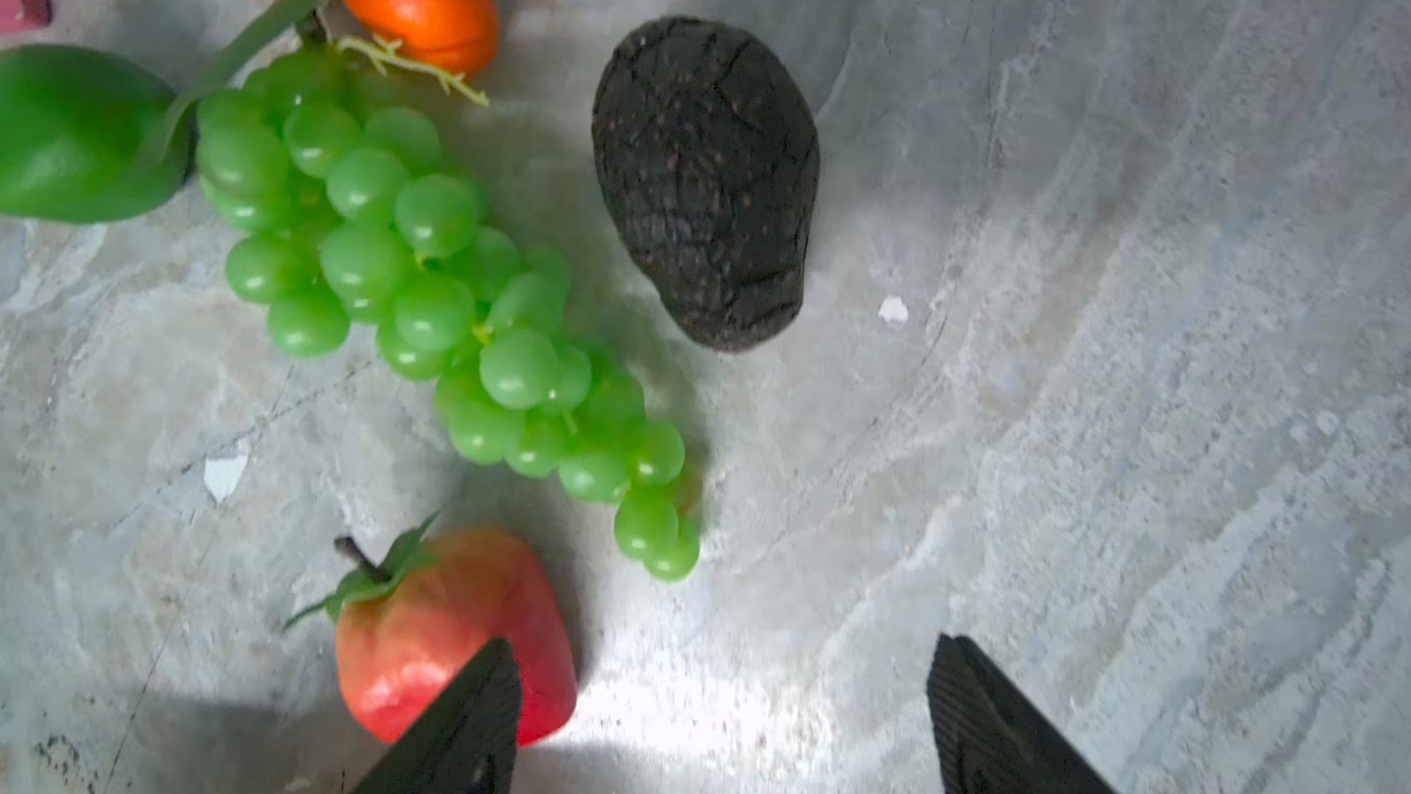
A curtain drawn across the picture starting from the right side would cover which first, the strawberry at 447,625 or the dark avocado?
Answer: the dark avocado
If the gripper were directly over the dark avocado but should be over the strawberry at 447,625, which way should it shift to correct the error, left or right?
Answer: left
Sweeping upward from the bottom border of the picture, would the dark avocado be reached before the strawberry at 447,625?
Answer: no
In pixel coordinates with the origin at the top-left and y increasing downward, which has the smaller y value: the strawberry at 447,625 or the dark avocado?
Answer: the dark avocado
